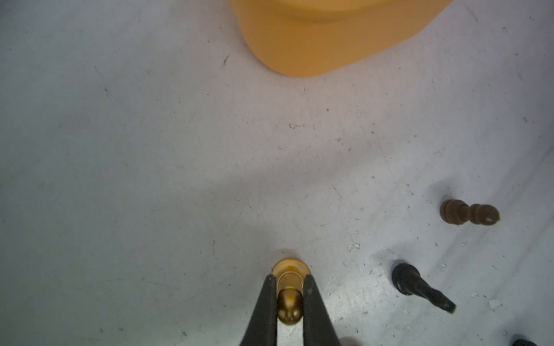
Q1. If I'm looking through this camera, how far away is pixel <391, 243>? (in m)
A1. about 0.128 m

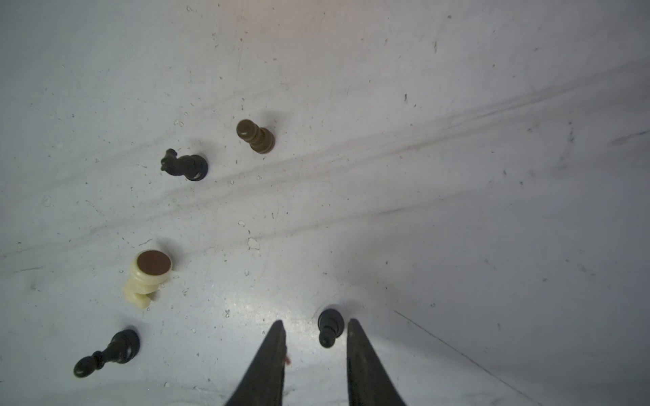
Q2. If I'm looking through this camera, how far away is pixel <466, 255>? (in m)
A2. about 0.124 m

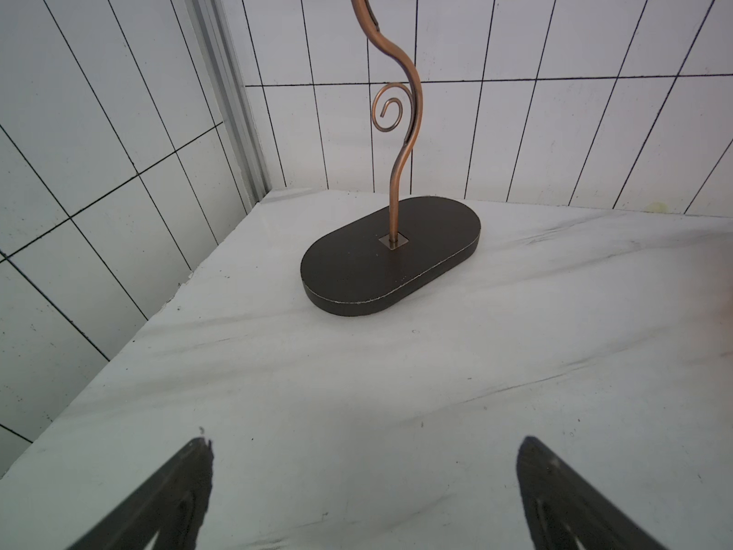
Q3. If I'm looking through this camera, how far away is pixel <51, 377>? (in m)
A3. about 0.263 m

